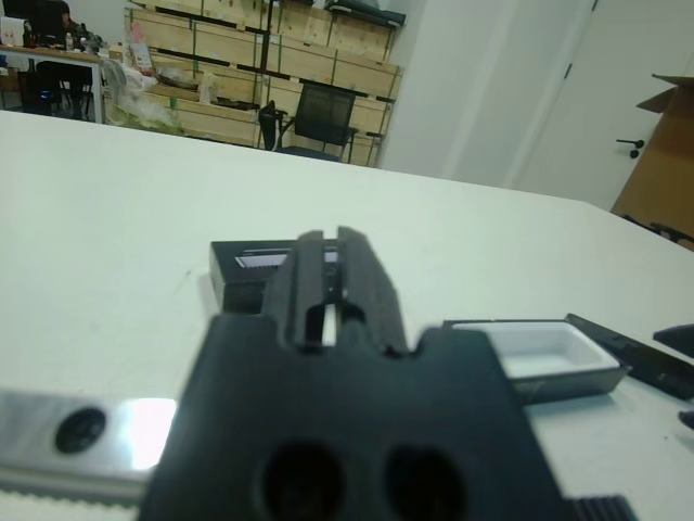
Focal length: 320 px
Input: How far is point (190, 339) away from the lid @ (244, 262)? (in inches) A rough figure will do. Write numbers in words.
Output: Two inches
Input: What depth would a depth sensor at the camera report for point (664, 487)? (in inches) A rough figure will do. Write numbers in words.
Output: Six inches
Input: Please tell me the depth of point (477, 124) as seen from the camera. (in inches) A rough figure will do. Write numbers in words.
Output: One hundred five inches
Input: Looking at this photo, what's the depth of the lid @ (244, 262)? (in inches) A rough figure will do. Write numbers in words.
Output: Eight inches
